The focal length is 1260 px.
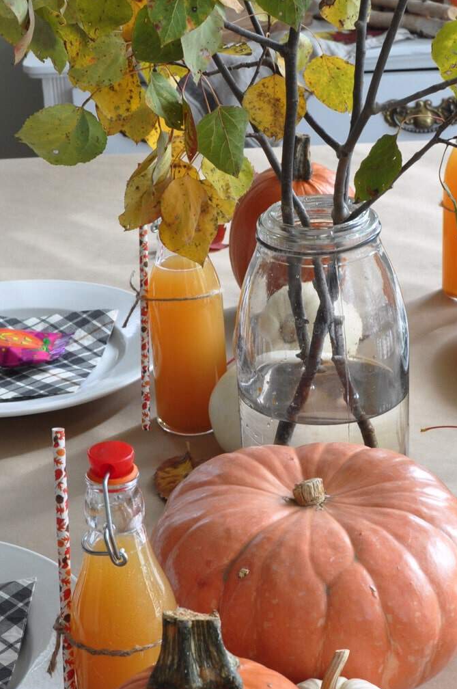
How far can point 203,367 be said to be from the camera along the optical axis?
3.83ft

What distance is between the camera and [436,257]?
1.54 meters

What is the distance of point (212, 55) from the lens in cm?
68

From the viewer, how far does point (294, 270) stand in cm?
86

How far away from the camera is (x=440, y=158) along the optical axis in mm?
1862

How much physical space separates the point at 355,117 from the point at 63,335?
599 mm

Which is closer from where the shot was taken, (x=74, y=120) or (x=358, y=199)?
(x=74, y=120)

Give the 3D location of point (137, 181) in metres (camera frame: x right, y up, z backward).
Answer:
(-0.06, 0.10, -0.78)

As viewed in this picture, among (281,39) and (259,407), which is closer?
(259,407)

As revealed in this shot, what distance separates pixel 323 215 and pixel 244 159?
172 millimetres

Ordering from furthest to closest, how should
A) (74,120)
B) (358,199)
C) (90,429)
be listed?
(90,429) > (358,199) > (74,120)

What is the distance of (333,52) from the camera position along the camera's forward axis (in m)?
2.66

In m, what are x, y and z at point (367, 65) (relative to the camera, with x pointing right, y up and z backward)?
(0.31, 0.62, -2.85)

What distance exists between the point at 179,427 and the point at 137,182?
0.44 m

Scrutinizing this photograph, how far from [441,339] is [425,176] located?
0.56 m

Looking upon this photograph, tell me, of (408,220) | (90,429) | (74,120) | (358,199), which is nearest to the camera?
(74,120)

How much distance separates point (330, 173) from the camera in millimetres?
1487

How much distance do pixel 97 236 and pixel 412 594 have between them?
39.3 inches

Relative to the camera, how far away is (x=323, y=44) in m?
2.53

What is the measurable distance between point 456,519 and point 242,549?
0.15 metres

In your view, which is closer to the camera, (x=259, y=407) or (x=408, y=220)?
(x=259, y=407)

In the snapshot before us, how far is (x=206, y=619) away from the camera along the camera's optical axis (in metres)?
0.58

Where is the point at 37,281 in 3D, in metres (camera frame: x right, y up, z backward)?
(-0.22, 0.07, -1.48)
